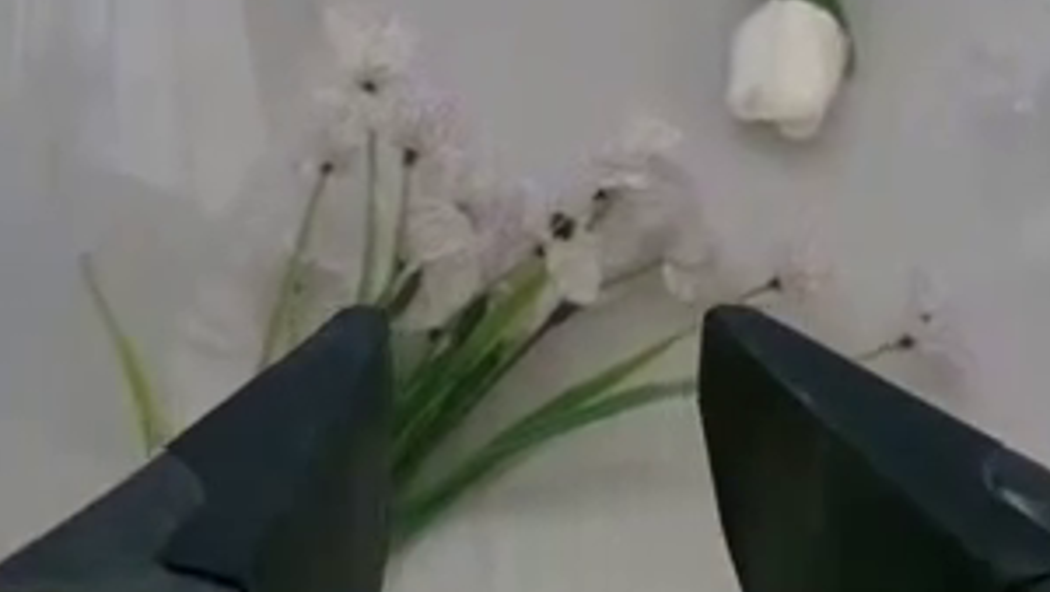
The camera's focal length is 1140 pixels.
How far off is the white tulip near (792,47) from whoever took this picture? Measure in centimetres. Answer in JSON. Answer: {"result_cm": 36.0}
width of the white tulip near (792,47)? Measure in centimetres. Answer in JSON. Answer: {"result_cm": 3.6}
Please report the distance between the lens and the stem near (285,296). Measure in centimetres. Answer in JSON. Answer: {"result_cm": 33.4}
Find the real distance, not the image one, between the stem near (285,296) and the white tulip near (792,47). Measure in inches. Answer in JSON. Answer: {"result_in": 7.0}
